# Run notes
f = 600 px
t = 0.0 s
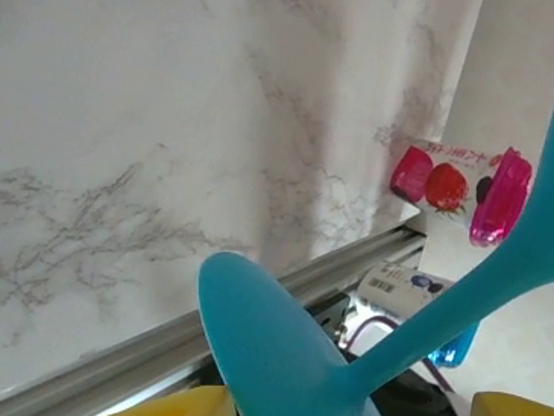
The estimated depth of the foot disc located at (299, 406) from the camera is 100 millimeters.
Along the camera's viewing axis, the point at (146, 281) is 321 millimeters out.
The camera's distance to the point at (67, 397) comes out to 304 millimeters.
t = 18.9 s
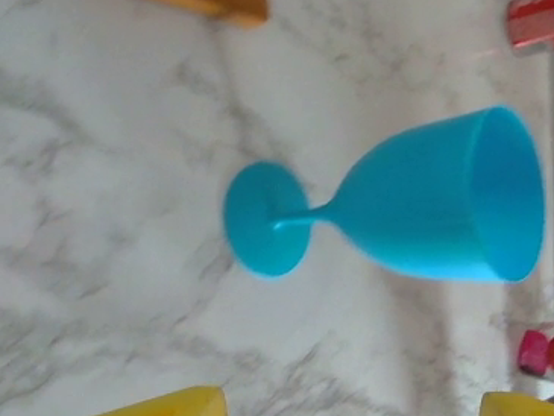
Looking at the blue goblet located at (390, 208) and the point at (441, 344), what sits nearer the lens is the blue goblet located at (390, 208).
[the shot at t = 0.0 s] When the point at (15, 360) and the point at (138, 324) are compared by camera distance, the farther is the point at (138, 324).
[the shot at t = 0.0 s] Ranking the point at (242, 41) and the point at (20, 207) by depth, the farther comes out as the point at (242, 41).
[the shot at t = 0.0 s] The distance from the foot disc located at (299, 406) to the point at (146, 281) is 233 millimeters.
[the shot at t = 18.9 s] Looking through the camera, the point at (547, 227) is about 712 millimeters away.
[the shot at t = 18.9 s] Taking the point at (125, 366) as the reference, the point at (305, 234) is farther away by 93 millimeters.
